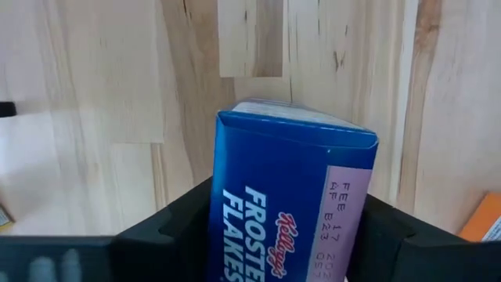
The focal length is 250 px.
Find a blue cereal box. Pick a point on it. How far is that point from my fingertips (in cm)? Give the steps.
Where the fingertips would meet: pixel (275, 187), depth ~ 11.0 cm
Blue cereal box: pixel (293, 204), depth ~ 6.4 cm
Forward = object depth - fingertip depth = 6.4 - 11.0 = -4.6 cm
Right of the fingertips ~ 0.0 cm
Down from the fingertips ~ -0.3 cm
Straight-line distance = sqrt(forward**2 + right**2 + down**2) = sqrt((-4.6)**2 + 0.0**2 + (-0.3)**2) = 4.6 cm
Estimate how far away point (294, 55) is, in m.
0.18
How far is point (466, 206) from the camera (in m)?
0.19
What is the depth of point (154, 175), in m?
0.20
